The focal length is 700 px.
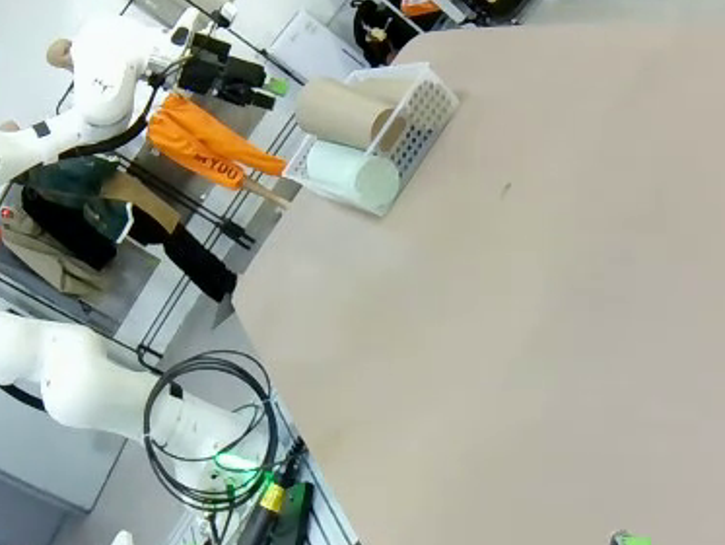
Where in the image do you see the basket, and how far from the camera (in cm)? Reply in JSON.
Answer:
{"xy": [422, 113], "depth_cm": 91.9}

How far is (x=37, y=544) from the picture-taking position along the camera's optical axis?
4.666 metres

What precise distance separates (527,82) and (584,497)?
20.97 inches

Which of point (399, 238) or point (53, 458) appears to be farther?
point (53, 458)

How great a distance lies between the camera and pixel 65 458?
4.539m

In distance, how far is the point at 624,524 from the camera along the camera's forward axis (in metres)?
0.409

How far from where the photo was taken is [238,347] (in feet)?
11.685

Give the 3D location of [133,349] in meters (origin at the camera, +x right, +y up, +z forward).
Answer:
(-1.494, -0.472, 4.413)

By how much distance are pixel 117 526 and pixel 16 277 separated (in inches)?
63.72

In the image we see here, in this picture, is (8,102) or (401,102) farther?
(8,102)

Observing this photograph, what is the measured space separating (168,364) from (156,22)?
2142mm

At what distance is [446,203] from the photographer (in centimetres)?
81.3

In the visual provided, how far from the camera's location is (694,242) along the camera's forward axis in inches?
19.17

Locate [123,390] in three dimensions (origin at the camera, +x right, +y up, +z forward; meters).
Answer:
(-0.367, -0.172, 1.028)

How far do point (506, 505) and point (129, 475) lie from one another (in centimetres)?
410.3

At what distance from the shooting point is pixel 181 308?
14.754 ft

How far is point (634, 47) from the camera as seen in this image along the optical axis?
684 mm

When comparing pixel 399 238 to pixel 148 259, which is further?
pixel 148 259
